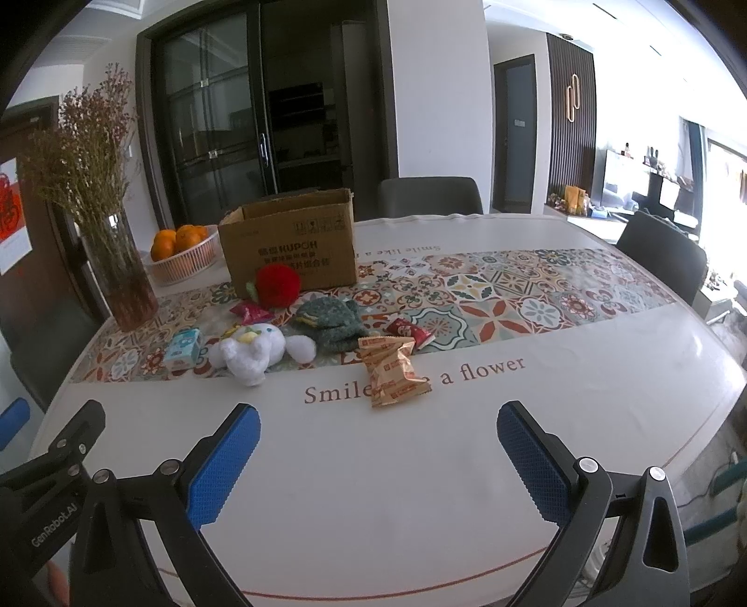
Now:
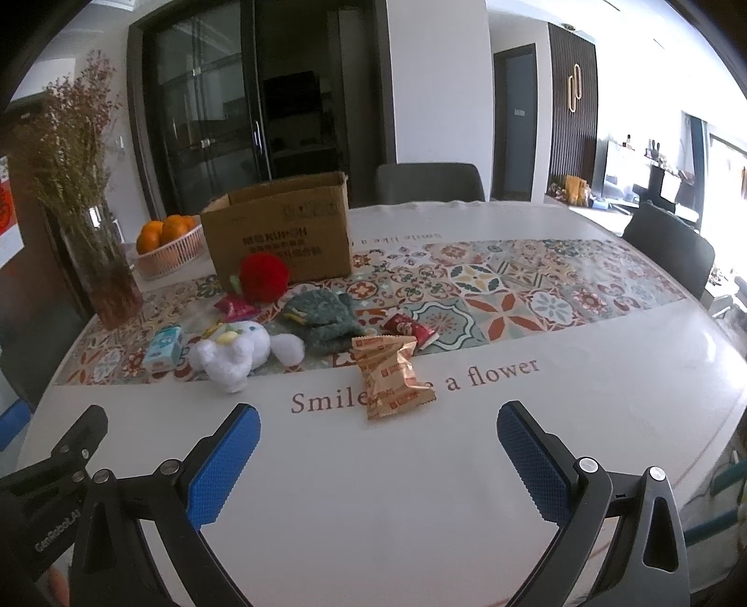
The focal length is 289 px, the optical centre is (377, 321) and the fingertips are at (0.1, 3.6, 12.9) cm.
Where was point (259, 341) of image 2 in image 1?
[276, 341]
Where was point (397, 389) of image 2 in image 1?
[397, 381]
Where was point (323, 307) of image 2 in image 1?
[333, 312]
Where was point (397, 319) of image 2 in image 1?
[398, 323]
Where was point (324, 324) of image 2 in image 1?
[334, 327]
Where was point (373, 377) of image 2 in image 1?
[377, 371]
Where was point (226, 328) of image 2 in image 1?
[245, 329]
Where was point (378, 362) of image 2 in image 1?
[382, 359]
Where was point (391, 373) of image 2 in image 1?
[392, 367]
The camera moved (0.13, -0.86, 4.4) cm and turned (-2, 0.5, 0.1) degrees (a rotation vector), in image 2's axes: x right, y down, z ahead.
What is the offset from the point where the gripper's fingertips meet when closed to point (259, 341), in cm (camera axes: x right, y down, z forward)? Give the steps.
Same point in image 1: (276, 341)
Lens distortion: too large to triangulate
Depth by eye ≈ 29.6 cm
Right of the camera ≈ -12.9 cm
Down from the camera ≈ 2.2 cm
From the fingertips = (right, down, depth) − fingertips = (-12.9, 2.2, 29.6) − (0.1, 3.6, 12.9) = (-13.0, -1.4, 16.7) cm
Between the fingers? no
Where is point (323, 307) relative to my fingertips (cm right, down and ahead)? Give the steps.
Same point in image 1: (333, 312)
Lens distortion: small
With the camera's turn undone = (333, 312) rotated by (2, -0.5, -0.1) degrees = (330, 302)
Shift in x = 330 − 323 = 7 px, too small to triangulate
Depth by eye ≈ 35.5 cm
Right of the camera = (x − centre x) × depth / focal length = (323 − 377) × 35.5 / 289 = -6.6 cm
Down from the camera = (y − centre y) × depth / focal length = (307 − 321) × 35.5 / 289 = -1.7 cm
From the fingertips = (right, down, depth) − fingertips = (-6.6, -1.7, 35.5) − (0.1, 3.6, 12.9) = (-6.7, -5.3, 22.6) cm
Between the fingers? no
